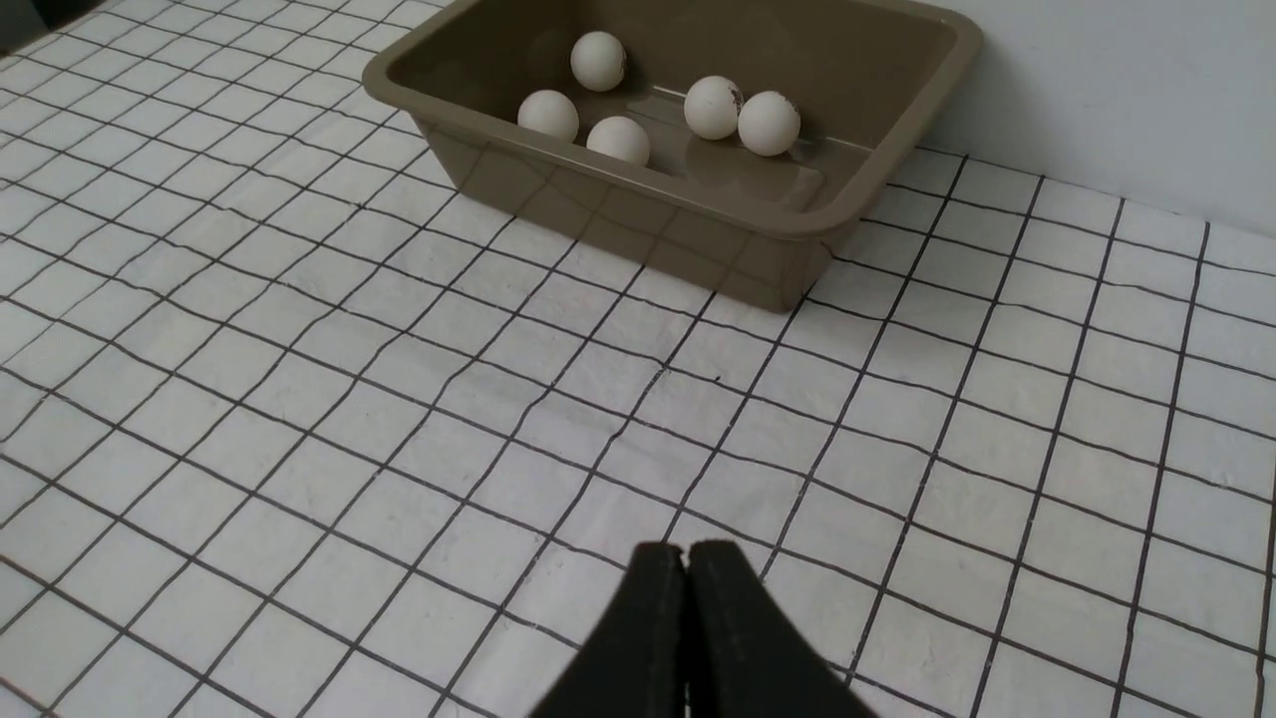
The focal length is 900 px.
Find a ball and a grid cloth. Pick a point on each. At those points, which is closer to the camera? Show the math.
Ball: pixel (769, 113), depth ≈ 58.8 cm
Grid cloth: pixel (370, 407), depth ≈ 48.4 cm
Compare the depths: 48.4 < 58.8
Answer: grid cloth
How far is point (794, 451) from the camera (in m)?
0.449
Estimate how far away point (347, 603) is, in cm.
40.6
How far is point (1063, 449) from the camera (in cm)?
44.0
